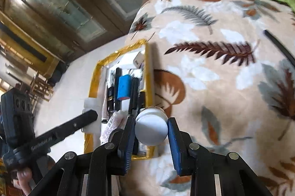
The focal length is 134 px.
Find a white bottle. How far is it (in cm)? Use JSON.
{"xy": [151, 129], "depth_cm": 11.0}
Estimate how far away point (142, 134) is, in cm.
11.1
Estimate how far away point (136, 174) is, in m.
0.228
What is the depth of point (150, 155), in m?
0.210
